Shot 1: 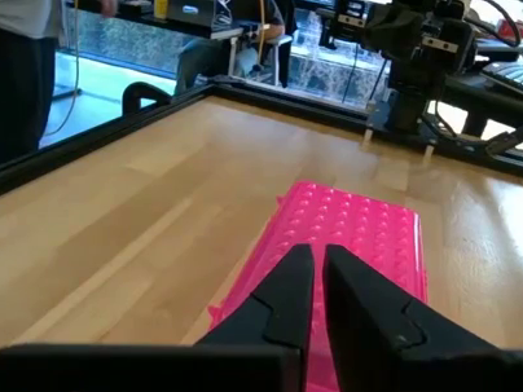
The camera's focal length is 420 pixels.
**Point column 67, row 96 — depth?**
The camera is 314.1 cm from point column 67, row 96.

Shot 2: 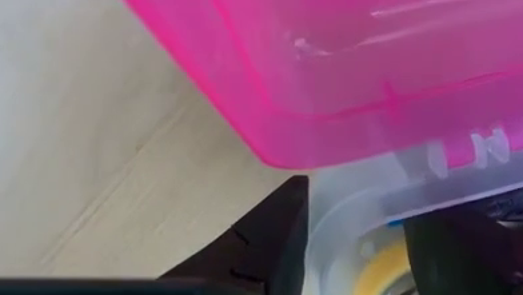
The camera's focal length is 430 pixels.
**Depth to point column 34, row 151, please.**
Approximately 11.7 cm.

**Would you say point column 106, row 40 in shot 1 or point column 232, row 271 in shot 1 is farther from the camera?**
Point column 106, row 40 in shot 1 is more distant.

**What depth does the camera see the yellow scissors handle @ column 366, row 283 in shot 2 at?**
I'd estimate 11.3 cm.

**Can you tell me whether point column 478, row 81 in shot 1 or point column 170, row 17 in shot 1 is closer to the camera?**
The closer one is point column 478, row 81 in shot 1.

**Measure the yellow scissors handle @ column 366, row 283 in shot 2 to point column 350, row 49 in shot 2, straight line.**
Just about 6.2 cm.

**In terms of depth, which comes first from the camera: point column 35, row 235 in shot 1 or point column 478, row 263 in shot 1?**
Point column 35, row 235 in shot 1 is nearer.

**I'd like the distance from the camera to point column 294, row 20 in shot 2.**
Depth: 10.9 cm.

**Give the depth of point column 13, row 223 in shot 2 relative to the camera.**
Close to 12.5 cm.

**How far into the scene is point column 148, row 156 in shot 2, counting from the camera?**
About 12.0 cm from the camera.

